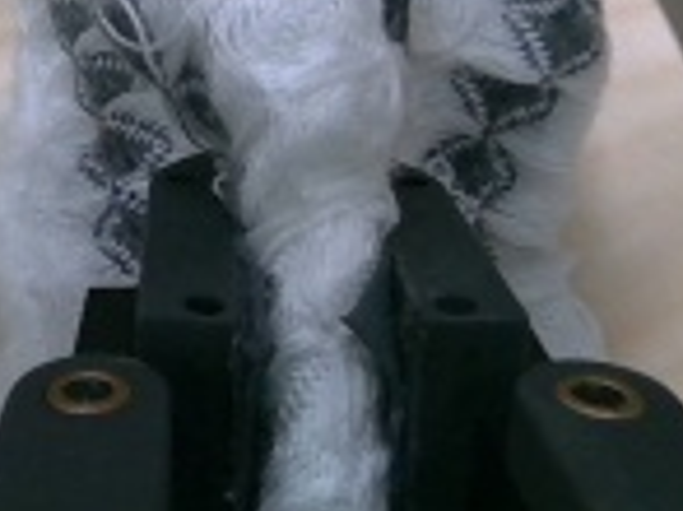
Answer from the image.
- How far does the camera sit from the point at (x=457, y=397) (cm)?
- I'd estimate 8.1 centimetres.
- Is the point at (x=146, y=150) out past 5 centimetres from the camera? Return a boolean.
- True
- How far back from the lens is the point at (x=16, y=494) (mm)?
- The point at (x=16, y=494) sits about 61 millimetres away.
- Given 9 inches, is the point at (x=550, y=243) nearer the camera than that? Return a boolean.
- True
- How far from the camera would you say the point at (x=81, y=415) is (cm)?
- About 6.9 centimetres from the camera.
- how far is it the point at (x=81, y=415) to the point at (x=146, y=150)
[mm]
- Straight line: 40 millimetres.
